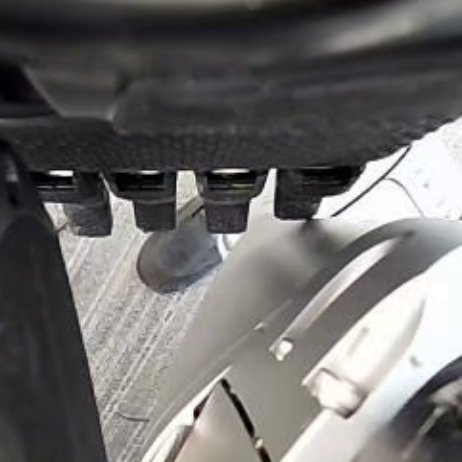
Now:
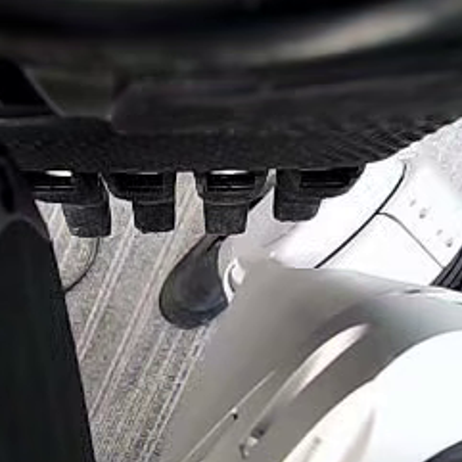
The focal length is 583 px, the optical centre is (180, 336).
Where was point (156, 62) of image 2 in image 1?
on the gripper
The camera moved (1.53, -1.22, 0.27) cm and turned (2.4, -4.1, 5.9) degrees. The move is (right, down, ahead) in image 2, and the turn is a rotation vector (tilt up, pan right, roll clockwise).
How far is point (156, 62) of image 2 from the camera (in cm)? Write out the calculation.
Match in image 1: it moves with the camera, so can't triangulate
Depth by eye ~ 4.8 cm
